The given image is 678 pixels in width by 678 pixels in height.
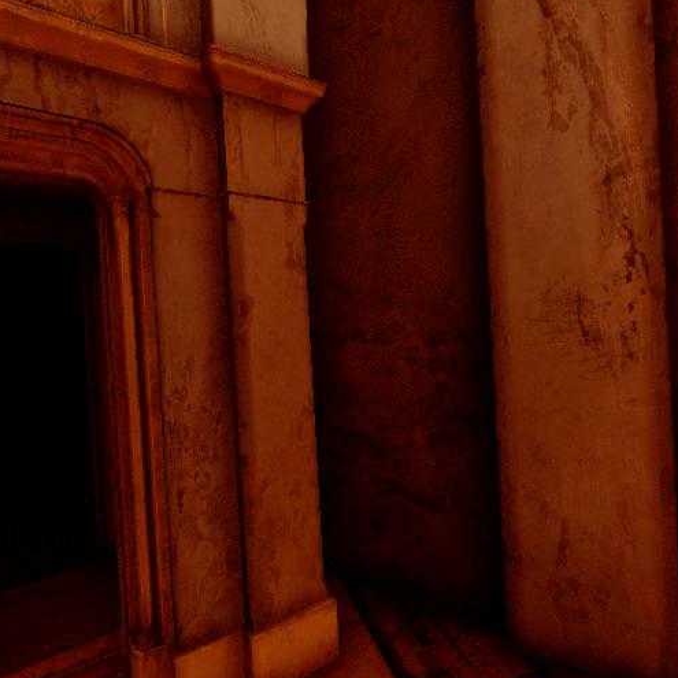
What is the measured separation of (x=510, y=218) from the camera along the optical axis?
3.51 meters

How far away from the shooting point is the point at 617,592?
3249 millimetres

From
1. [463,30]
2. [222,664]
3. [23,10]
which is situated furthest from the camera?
[463,30]

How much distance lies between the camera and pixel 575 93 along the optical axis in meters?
3.25

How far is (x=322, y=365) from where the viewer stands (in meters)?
4.77

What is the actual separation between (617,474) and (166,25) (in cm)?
452

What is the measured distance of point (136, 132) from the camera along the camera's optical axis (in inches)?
115

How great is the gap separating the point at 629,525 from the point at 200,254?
365 cm

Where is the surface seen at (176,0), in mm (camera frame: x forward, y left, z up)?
(3100, 1171, 2423)

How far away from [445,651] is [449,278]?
3149mm

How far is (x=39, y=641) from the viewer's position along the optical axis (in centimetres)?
368

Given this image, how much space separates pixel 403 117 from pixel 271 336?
257 centimetres

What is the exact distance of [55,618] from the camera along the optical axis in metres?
3.99

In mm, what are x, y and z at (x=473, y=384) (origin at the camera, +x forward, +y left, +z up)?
(4033, -1216, -411)

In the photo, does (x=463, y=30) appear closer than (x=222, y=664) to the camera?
No

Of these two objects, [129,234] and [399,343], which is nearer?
[129,234]

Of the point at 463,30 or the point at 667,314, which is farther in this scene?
the point at 463,30

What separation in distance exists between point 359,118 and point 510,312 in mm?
2514

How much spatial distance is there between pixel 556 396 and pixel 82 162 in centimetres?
380

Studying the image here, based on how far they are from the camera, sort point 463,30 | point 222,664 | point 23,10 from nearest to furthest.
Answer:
point 23,10, point 222,664, point 463,30

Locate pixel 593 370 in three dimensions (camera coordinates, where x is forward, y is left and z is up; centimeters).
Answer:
(326, -186, -23)

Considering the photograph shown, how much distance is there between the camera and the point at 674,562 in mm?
3129

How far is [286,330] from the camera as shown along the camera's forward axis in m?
3.42
